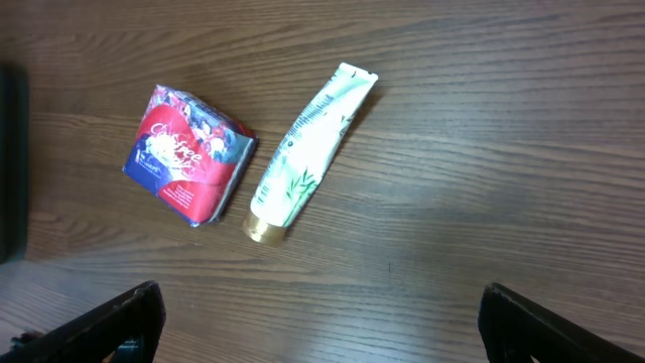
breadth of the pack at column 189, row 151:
13.3 cm
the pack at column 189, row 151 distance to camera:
35.7 cm
